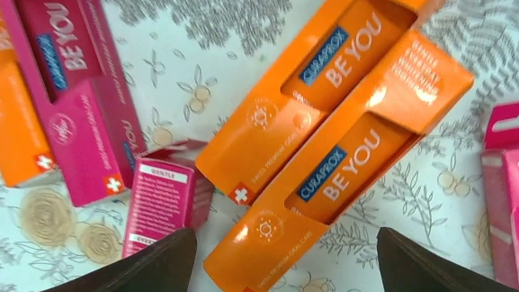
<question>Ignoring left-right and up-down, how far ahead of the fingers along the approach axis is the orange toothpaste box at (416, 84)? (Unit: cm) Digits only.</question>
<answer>6</answer>
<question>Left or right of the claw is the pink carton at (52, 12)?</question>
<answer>left</answer>
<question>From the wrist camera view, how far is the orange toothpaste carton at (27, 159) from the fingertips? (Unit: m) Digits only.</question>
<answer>0.15</answer>
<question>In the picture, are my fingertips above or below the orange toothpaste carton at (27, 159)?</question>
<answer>below</answer>
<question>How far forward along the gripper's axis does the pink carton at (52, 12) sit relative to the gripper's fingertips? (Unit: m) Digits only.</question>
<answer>0.12</answer>
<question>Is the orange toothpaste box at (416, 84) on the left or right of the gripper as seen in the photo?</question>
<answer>right</answer>
